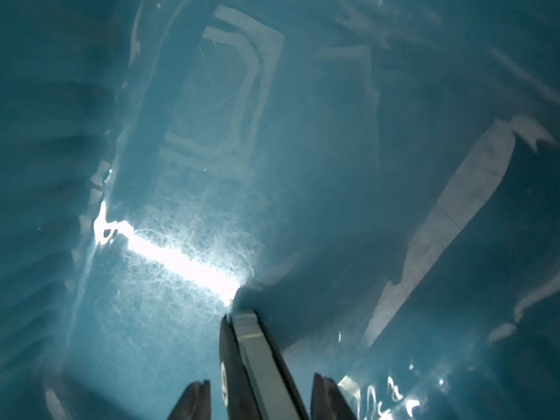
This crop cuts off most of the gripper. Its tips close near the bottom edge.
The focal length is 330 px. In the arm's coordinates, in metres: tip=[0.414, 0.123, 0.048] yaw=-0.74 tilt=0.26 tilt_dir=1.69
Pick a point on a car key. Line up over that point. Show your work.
Car key: pixel (263, 387)
Going straight down, the gripper lands at: (259, 399)
Error right in the image ≈ 0.002 m
Error up in the image ≈ 0.010 m
Image right, in the arm's axes = (cos(yaw), sin(yaw)) = (cos(-0.74), sin(-0.74)) = (0.738, -0.674)
Image up, in the arm's axes = (-sin(yaw), cos(yaw)) = (0.674, 0.738)
Move = error right · image right + error up · image up = 0.002 · (0.738, -0.674) + 0.010 · (0.674, 0.738) = (0.008, 0.006) m
Target = tip + move = (0.414, 0.123) + (0.008, 0.006) = (0.422, 0.129) m
Length of the move = √(0.008² + 0.006²) = 0.010 m
Lined up before the move (within 0.02 m)? 0.010 < 0.02, so yes
